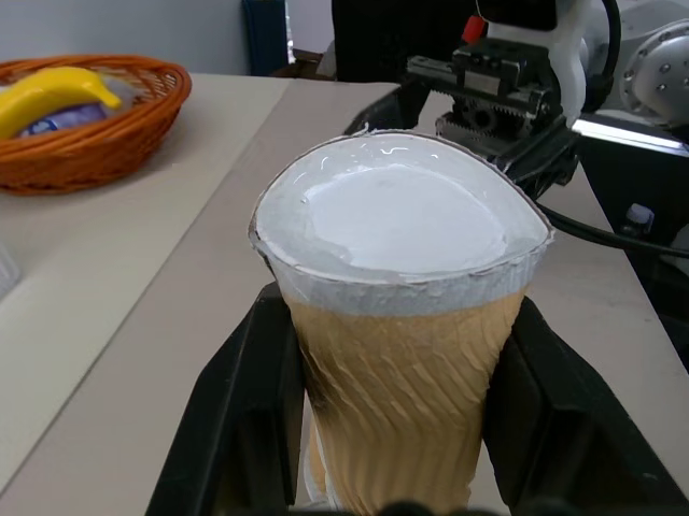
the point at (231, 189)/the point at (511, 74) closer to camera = point at (511, 74)
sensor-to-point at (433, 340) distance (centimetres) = 6.0
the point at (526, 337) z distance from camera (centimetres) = 7.0
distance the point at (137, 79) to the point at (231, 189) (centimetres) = 25.4
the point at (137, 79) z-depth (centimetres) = 54.9
